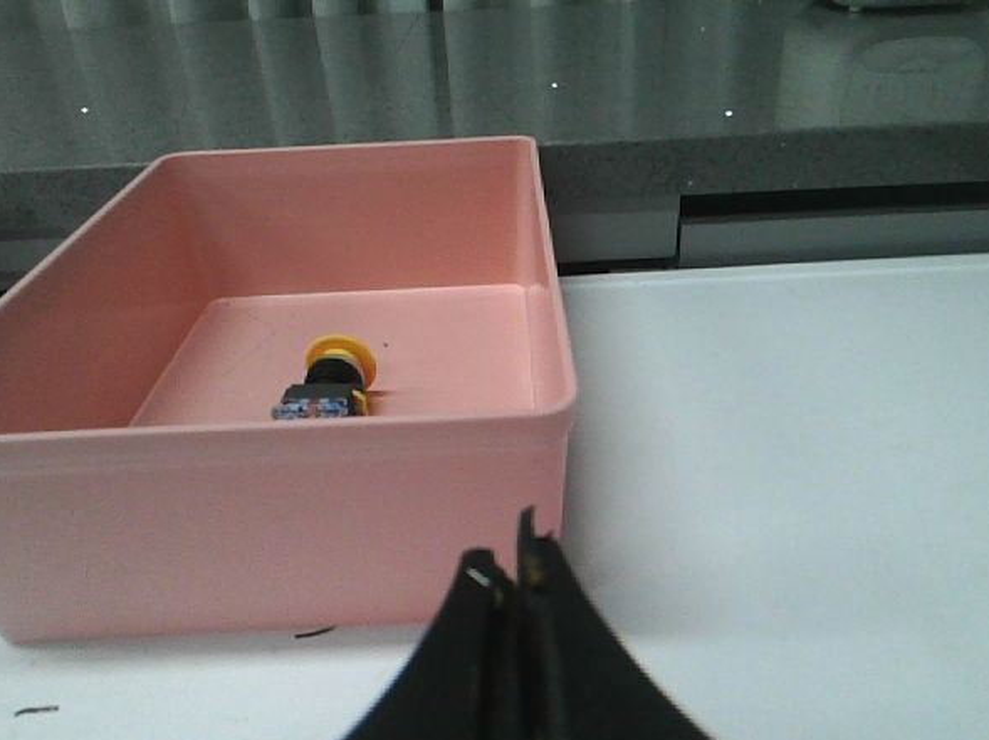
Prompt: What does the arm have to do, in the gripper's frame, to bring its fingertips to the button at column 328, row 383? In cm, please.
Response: 9.0 to the left, 7.4 down, 28.9 forward

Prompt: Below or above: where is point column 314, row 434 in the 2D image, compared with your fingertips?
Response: above

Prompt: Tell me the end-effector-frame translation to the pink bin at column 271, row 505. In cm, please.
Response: 8.2 to the left, 6.8 down, 15.2 forward

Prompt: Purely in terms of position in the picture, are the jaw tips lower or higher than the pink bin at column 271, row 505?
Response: lower

